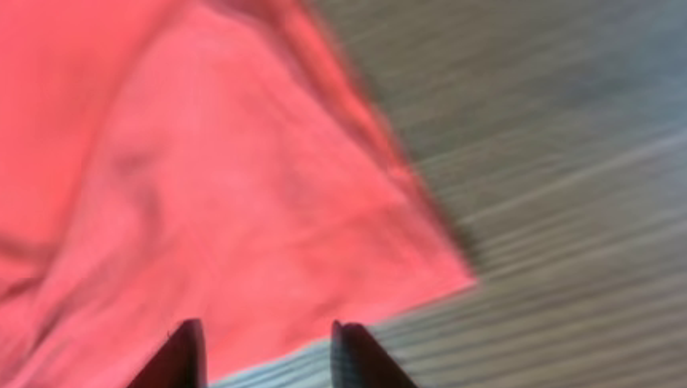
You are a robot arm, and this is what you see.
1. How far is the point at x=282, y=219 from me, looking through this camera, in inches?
Close to 8 in.
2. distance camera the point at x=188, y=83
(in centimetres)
About 18 cm from the camera.
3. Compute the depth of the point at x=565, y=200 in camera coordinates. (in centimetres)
The depth is 19 cm.
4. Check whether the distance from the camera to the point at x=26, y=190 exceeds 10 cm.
Yes.
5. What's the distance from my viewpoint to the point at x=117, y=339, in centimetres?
About 24 cm from the camera.
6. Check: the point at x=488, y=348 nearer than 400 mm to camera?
Yes.
